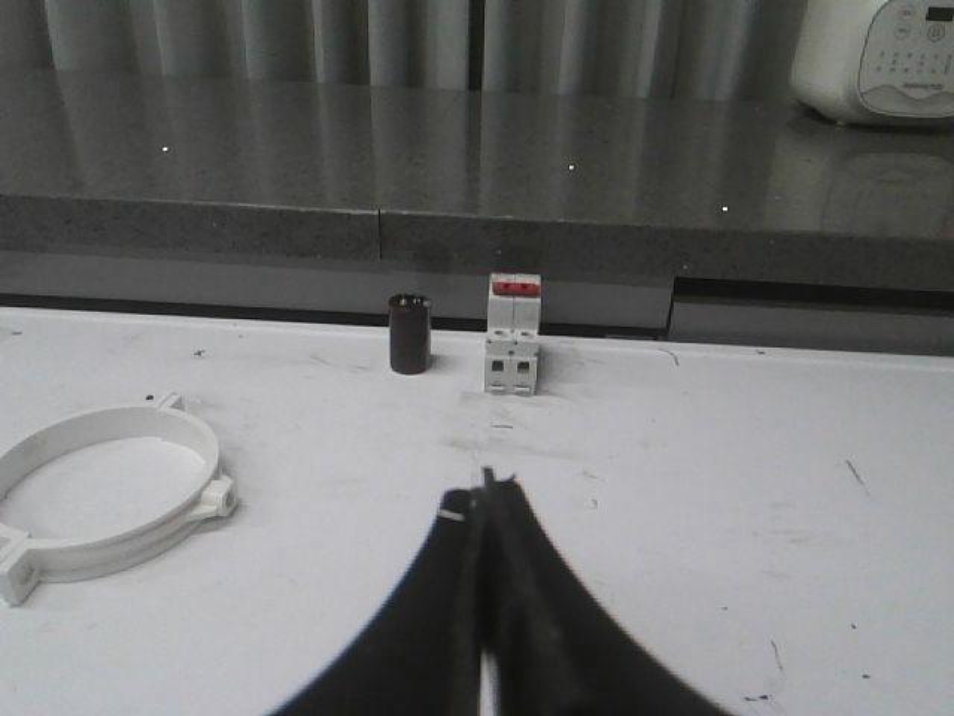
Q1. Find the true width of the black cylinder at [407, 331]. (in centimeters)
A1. Approx. 2.8 centimeters.

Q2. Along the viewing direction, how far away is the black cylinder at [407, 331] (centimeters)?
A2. Approx. 50.8 centimeters.

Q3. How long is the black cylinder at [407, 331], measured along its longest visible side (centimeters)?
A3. Approx. 5.7 centimeters.

